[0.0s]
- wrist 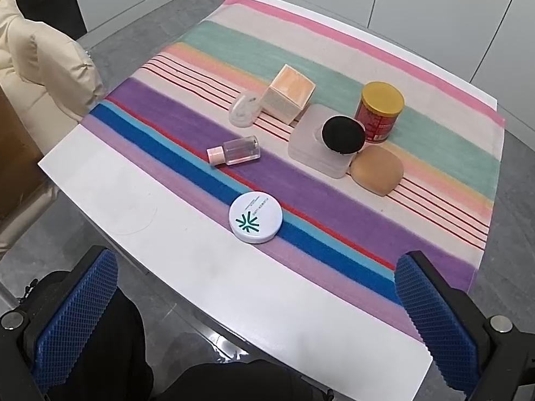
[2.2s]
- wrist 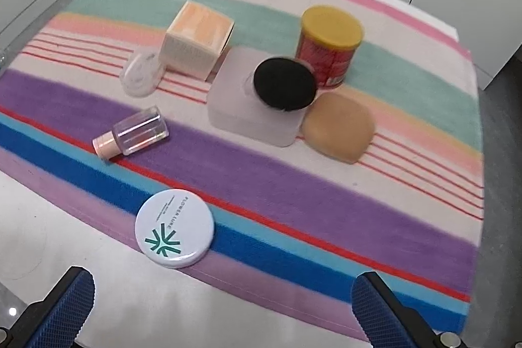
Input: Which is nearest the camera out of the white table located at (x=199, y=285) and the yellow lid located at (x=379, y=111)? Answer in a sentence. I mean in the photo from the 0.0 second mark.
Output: From the camera's viewpoint, the closer of the white table located at (x=199, y=285) and the yellow lid located at (x=379, y=111) is the white table.
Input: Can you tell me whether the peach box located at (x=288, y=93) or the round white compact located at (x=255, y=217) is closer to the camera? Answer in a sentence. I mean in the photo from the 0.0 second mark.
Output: When the peach box located at (x=288, y=93) and the round white compact located at (x=255, y=217) are compared by distance to the camera, the closer is the round white compact.
